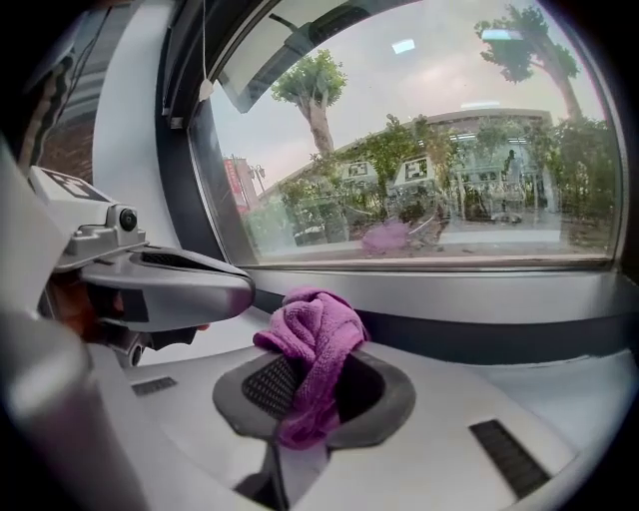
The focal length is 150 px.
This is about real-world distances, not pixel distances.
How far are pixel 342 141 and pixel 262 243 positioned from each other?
0.278 meters

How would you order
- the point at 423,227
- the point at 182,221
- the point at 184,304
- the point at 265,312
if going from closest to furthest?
the point at 184,304 < the point at 423,227 < the point at 265,312 < the point at 182,221

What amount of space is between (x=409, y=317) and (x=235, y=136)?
45.3 centimetres

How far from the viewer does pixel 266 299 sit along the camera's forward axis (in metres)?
0.232

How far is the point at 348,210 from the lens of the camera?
189 millimetres

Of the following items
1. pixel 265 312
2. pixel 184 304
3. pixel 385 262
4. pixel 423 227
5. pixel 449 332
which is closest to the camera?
pixel 184 304

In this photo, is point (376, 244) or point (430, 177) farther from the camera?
point (376, 244)

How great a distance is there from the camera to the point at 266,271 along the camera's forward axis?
310 mm

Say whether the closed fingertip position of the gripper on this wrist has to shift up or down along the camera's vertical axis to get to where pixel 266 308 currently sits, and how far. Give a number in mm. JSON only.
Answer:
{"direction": "down", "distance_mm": 33}

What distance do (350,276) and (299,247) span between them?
126 millimetres

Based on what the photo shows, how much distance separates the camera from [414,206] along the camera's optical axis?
0.140m

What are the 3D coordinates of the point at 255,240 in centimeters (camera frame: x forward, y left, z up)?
(36.7, 16.3, 5.0)

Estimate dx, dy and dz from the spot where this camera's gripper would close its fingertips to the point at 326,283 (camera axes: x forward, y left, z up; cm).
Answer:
(7.9, -1.7, 2.2)

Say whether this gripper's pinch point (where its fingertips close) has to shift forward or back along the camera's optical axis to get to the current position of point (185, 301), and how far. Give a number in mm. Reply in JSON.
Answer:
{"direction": "back", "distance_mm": 51}

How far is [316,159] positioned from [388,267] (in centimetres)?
17.5

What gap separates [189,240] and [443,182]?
62.0 cm

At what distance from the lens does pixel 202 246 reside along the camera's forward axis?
428 millimetres

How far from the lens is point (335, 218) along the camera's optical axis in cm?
20.6

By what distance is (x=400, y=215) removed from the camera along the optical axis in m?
0.152

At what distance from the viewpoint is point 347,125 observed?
0.143m

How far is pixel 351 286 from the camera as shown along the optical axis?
0.162 meters

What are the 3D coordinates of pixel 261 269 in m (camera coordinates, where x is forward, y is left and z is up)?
(0.335, 0.133, -0.024)

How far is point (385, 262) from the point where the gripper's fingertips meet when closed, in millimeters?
123

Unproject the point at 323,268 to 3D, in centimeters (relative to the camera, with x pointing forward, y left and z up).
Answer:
(23.8, -0.8, -1.5)

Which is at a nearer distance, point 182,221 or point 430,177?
point 430,177

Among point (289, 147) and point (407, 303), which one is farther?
point (289, 147)

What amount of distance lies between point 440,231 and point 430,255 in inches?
1.12
